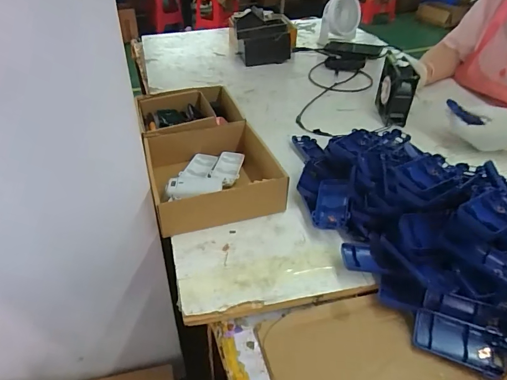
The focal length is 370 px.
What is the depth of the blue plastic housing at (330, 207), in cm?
57.6
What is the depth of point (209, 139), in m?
0.660
